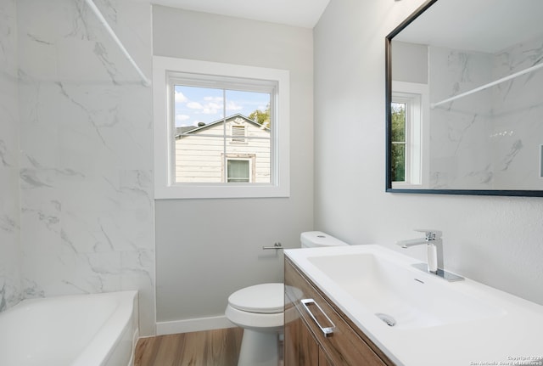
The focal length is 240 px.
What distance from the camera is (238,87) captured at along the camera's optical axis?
6.59 ft

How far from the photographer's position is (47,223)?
64.6 inches

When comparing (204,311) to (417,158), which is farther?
(204,311)

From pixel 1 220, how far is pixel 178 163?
1087 mm

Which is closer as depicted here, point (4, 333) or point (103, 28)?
point (4, 333)

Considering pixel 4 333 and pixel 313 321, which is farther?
pixel 4 333

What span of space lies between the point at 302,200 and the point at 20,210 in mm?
2008

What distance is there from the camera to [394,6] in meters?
1.10

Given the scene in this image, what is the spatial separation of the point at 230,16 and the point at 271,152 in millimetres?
1108

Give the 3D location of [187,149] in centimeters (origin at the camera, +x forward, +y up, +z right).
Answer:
(193, 27, -68)

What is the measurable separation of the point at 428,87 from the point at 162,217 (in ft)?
5.90

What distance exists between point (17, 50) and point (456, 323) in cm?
265

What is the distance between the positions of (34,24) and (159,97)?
90cm

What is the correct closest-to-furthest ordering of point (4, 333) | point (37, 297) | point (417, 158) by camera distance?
point (417, 158), point (4, 333), point (37, 297)

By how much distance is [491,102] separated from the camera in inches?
27.9

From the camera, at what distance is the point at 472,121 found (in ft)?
2.50

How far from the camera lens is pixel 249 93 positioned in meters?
2.04

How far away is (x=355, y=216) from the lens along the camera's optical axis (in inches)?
56.7

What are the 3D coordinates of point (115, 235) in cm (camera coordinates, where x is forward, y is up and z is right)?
(173, -38, -113)

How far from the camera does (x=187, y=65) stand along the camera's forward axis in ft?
5.91

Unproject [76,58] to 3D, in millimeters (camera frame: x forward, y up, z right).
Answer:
(1653, 866, -1352)

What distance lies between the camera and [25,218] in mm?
1614

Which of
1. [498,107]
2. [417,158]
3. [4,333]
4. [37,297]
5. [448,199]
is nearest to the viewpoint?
[498,107]
